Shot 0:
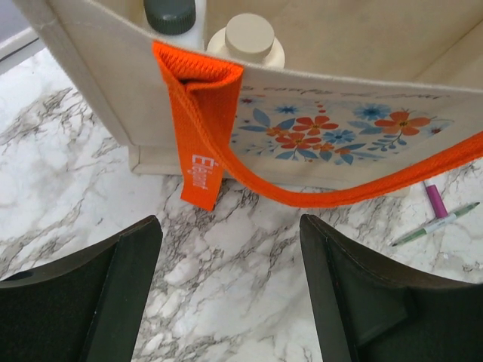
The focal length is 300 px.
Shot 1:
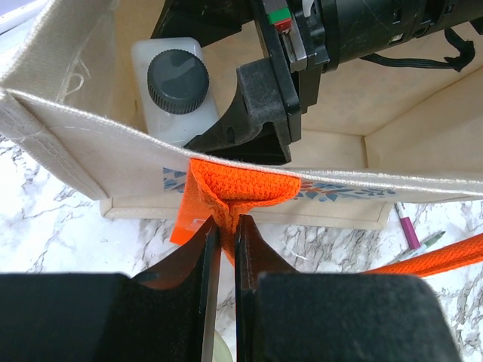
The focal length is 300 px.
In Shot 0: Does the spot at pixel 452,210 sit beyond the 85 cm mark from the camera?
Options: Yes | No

No

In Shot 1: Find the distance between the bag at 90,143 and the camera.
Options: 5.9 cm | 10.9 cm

10.9 cm

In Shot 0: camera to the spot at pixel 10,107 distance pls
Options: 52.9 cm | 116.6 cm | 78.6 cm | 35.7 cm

35.7 cm

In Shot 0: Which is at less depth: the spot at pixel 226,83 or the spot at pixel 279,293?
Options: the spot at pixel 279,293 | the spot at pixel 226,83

the spot at pixel 226,83

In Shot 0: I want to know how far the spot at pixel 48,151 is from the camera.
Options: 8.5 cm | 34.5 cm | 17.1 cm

34.5 cm

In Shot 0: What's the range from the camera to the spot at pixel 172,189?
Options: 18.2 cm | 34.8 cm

34.8 cm

